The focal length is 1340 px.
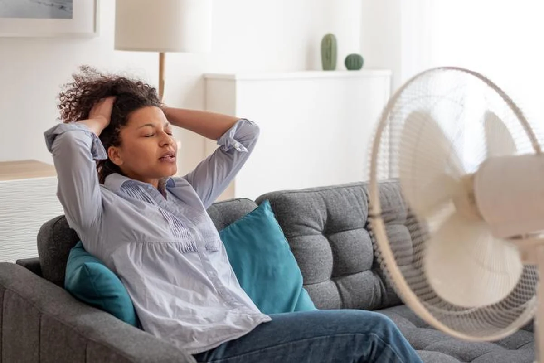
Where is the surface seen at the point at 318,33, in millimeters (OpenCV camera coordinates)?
(249, -792, 7189)

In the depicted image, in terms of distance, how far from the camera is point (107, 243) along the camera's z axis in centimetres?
312

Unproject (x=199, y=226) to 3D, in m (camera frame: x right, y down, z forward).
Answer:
(-0.18, 0.11, 3.33)

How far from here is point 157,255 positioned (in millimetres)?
3114

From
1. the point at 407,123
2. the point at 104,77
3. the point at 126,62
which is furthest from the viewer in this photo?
the point at 126,62

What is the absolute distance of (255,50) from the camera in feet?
22.3

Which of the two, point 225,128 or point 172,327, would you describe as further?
point 225,128

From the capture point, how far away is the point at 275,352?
2.98 m

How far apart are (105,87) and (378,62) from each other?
4.11 metres

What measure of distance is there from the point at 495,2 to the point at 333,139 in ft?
3.79

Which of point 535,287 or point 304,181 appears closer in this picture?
point 535,287

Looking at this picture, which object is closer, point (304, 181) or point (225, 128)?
point (225, 128)

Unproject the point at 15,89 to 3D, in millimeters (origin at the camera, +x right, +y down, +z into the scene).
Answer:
(-1066, -385, 5582)

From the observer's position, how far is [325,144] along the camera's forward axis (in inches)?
277

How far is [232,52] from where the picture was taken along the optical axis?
21.8ft

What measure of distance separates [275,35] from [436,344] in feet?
11.4

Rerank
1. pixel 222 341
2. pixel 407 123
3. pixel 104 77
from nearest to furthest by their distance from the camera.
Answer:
pixel 407 123 < pixel 222 341 < pixel 104 77

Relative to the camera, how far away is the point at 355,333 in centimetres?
304

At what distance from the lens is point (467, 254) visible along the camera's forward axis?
2.05 metres

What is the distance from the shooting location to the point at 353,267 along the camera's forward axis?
4024 millimetres

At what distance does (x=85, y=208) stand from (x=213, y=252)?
16.4 inches

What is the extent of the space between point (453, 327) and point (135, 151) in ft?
4.93

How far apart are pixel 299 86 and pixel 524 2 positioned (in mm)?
1190
